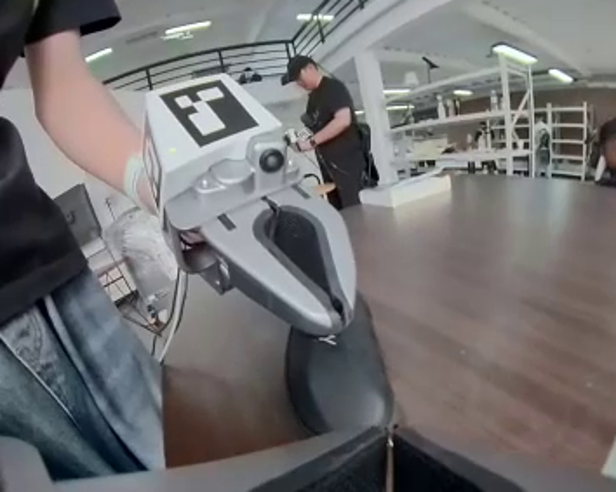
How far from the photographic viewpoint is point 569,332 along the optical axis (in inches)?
8.26

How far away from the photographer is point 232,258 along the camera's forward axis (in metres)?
0.17

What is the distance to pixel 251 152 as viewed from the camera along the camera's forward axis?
0.644 ft

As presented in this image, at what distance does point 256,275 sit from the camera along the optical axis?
171 millimetres

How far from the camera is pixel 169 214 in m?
0.19

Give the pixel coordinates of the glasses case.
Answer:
(338, 371)

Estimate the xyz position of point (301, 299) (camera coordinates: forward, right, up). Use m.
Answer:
(0.165, -0.005, -0.033)

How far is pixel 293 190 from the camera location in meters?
0.22

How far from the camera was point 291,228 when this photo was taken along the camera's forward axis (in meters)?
0.22

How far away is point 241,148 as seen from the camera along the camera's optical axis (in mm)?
199

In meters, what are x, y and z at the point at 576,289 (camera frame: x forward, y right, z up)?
(0.262, 0.401, -0.046)
